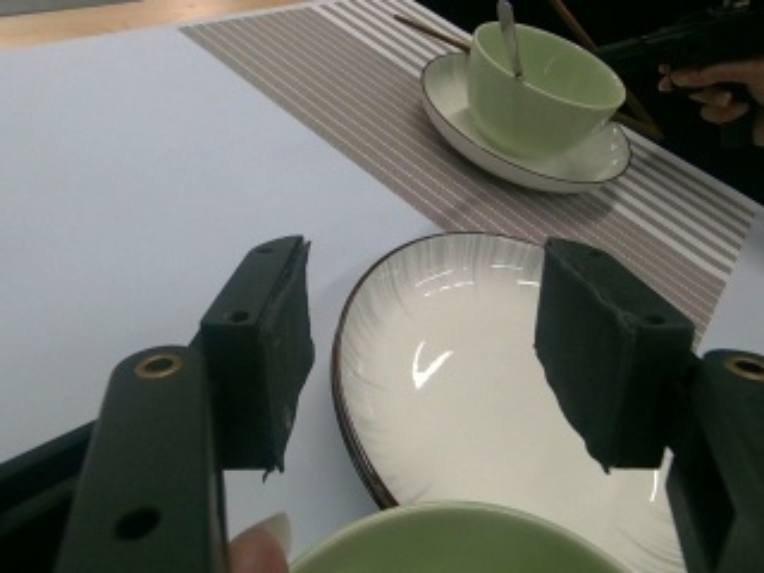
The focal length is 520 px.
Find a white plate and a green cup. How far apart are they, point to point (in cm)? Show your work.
White plate: pixel (452, 423), depth ≈ 23.0 cm
Green cup: pixel (538, 113), depth ≈ 35.8 cm
Difference in the image plane ≈ 19.6 cm
Depth difference = 35.8 − 23.0 = 12.8 cm
Distance = √(difference in the image plane² + depth difference²) = √(19.6² + 12.8²) = 23.4 cm
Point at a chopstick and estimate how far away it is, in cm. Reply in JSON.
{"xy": [438, 37], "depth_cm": 51.9}
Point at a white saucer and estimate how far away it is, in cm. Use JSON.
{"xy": [583, 173], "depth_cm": 40.6}
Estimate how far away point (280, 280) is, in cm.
9.0
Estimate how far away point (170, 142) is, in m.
0.32
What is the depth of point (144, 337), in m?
0.23
